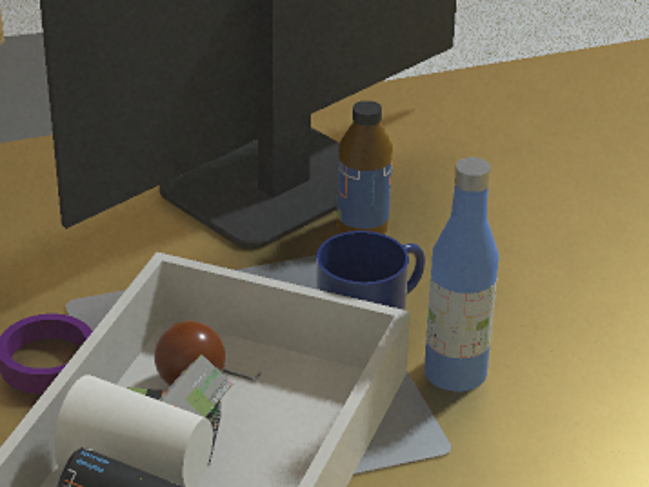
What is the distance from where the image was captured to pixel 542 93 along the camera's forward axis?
1.980 meters

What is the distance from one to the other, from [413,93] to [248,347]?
0.546m

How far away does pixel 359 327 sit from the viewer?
4.926ft

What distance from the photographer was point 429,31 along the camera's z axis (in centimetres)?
187.4

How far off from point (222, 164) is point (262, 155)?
3.47 inches

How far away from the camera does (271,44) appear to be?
1.655 m

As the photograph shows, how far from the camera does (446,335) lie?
58.17 inches

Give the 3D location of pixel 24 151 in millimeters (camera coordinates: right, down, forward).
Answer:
(-351, -108, 1854)

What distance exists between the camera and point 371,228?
1.707 meters

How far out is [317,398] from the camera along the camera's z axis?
4.886 ft

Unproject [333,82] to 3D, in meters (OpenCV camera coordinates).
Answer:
(0.010, -0.180, 1.791)

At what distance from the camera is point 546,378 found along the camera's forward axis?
1529mm

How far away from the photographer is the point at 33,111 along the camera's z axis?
8.327 feet

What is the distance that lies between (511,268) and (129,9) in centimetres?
48.0

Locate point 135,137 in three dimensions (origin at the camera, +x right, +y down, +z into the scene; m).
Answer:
(-0.191, -0.108, 1.607)
